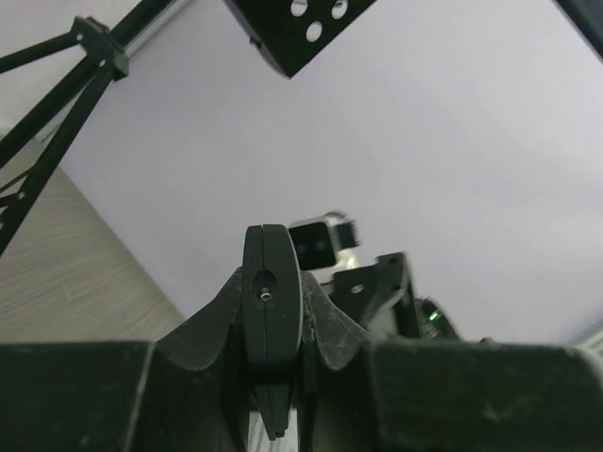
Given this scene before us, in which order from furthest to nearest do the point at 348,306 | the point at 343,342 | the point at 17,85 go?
the point at 17,85
the point at 348,306
the point at 343,342

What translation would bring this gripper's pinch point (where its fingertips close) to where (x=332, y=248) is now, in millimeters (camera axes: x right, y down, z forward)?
(36, 0, 194)

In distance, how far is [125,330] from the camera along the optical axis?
0.63 metres

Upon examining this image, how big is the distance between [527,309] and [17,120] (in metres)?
1.05

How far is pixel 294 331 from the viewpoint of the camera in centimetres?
8.6

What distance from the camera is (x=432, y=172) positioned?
808mm

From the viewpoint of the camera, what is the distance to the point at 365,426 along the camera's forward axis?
0.04 metres

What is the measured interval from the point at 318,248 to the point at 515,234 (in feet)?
2.03

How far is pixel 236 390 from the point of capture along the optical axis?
0.257ft

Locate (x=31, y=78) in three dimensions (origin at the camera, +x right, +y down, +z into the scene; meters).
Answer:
(-0.464, -0.254, 0.670)

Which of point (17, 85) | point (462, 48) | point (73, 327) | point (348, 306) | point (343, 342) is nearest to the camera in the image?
point (343, 342)

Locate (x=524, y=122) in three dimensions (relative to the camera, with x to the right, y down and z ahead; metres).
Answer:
(0.423, -0.196, 0.793)

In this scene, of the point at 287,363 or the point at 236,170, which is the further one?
the point at 236,170

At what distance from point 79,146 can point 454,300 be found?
82.2 centimetres

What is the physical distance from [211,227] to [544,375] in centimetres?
81.2

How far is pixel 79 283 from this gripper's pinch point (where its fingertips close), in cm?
56.8

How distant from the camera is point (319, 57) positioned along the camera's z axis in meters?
0.79

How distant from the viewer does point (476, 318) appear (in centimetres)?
83.4

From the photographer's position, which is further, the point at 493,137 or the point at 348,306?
the point at 493,137

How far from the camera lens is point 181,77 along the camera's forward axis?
2.597ft

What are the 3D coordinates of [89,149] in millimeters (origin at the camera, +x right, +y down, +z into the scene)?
(-433, -157, 807)

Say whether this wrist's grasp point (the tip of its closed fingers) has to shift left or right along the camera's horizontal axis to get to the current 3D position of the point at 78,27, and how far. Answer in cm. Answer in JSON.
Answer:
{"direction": "left", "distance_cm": 20.3}

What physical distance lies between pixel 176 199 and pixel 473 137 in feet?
1.95

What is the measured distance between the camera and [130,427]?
32 millimetres

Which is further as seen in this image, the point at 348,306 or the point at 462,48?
the point at 462,48

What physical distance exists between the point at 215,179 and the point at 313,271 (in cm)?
51.1

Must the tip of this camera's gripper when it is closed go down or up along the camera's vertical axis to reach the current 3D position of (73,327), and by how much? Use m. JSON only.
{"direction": "down", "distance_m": 0.119}
